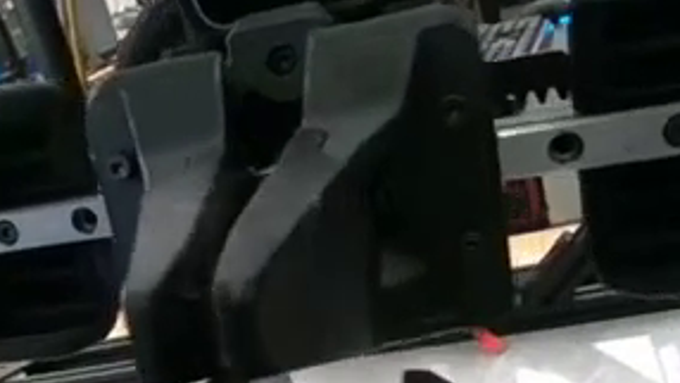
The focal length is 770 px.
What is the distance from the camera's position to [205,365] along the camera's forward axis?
0.298ft

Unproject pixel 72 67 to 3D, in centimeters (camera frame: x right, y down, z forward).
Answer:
(-36.5, -16.8, 103.3)

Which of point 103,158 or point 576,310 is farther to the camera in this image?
point 576,310

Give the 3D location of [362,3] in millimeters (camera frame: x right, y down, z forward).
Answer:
(4, -41, 176)

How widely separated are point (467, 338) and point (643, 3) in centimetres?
44.9

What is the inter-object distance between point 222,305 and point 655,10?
10.5cm

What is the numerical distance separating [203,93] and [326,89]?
2.4cm

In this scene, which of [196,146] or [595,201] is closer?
[196,146]

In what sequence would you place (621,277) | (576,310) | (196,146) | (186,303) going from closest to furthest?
(186,303) < (196,146) < (621,277) < (576,310)

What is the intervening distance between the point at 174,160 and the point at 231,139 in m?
0.014

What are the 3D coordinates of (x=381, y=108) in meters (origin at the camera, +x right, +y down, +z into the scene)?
(0.006, -0.014, 0.133)

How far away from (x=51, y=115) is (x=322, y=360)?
0.099 metres

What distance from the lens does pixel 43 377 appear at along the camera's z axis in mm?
676

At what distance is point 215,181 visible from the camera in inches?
4.89

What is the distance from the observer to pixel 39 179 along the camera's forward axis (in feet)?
0.567

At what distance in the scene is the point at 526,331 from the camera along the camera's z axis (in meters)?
0.566

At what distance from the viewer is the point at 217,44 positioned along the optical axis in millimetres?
180

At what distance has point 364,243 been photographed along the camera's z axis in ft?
0.404

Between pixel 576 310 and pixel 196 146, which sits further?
pixel 576 310

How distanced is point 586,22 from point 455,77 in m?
0.031

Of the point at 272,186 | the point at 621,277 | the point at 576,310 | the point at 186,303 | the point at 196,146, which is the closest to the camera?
the point at 186,303

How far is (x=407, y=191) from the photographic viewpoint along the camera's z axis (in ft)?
0.466

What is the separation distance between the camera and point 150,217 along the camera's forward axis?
11.2cm
